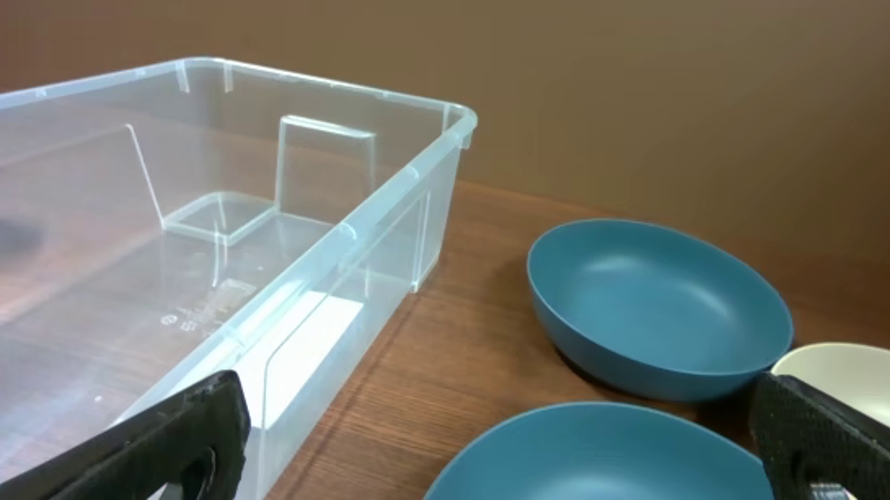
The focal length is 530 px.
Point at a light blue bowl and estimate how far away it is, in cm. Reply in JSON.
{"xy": [660, 313], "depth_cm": 45.2}
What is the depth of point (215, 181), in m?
0.515
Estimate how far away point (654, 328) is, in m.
0.433
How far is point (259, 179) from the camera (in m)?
0.513
